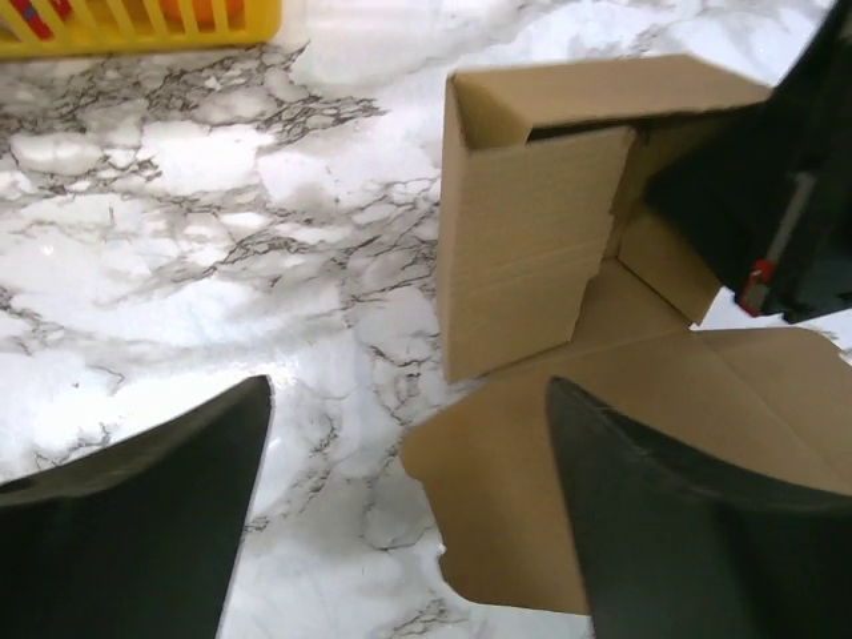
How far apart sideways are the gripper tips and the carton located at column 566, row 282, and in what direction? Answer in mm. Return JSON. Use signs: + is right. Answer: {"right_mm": 57}
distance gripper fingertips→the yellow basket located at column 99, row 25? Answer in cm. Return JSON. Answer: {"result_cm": 23.6}
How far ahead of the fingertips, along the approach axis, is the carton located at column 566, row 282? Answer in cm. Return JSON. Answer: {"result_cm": 5.5}
